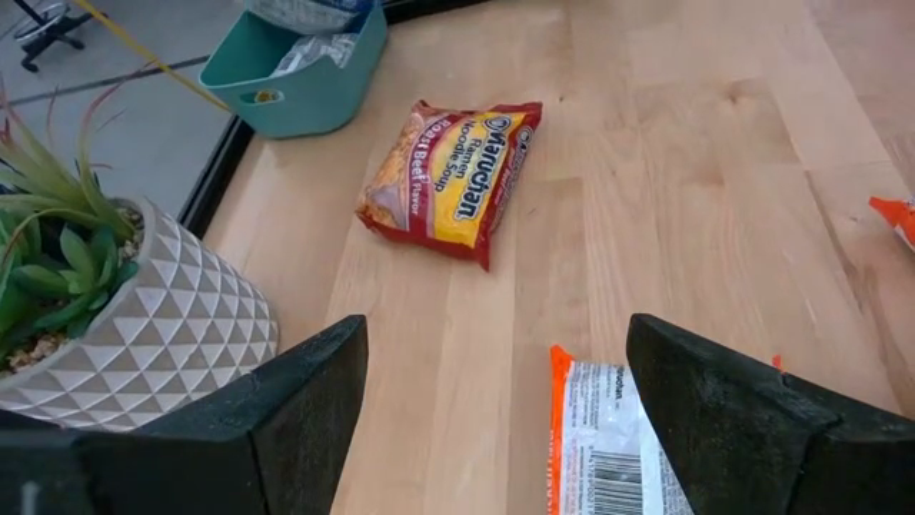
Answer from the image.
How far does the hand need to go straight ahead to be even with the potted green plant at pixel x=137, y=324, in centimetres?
About 11.1cm.
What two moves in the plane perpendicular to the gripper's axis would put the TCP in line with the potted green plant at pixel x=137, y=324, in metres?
0.174m left, then 0.054m down.
